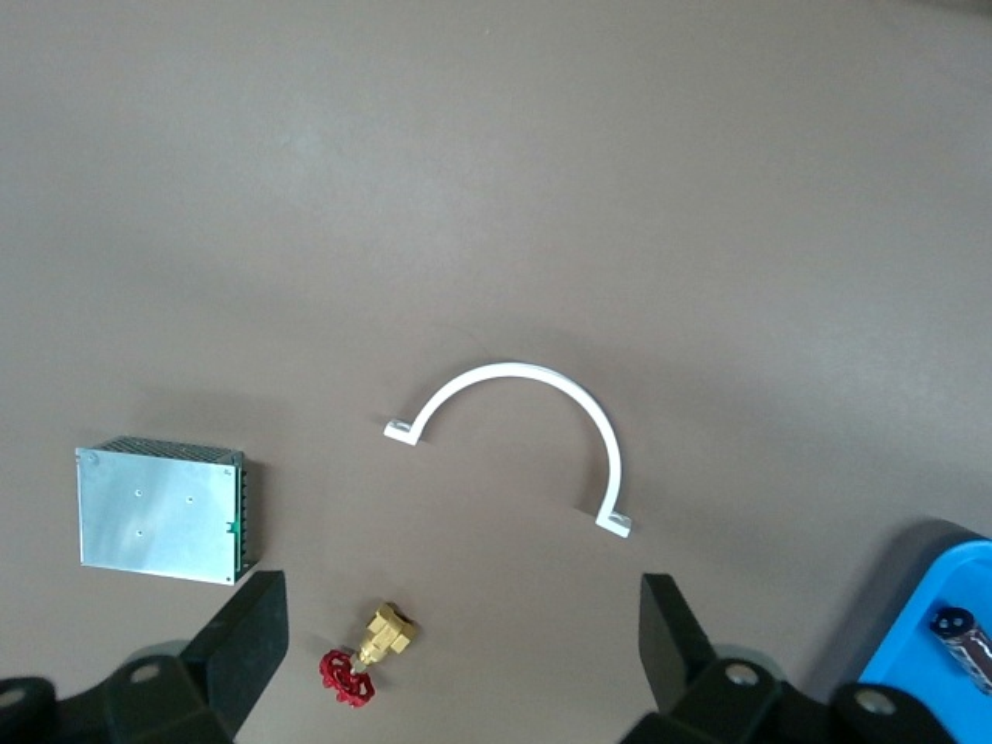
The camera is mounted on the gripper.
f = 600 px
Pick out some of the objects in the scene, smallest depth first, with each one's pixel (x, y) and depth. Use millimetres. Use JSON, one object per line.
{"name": "silver metal power supply", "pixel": [165, 509], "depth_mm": 462}
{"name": "blue plastic bin", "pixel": [910, 659], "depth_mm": 466}
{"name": "brass valve", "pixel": [389, 630], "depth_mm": 481}

